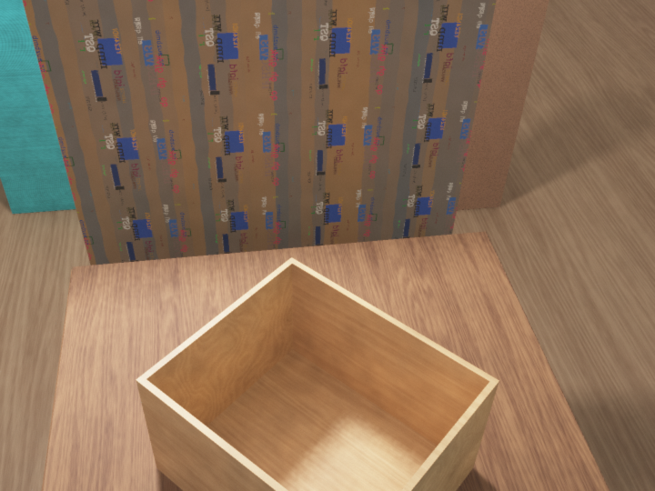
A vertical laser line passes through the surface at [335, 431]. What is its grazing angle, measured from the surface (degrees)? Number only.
90
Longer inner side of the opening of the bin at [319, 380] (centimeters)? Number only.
25
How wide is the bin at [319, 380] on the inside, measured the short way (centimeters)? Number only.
21
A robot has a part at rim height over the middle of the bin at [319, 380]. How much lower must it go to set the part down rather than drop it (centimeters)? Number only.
15
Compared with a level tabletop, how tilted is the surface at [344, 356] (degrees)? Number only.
90
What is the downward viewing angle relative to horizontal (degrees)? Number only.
42
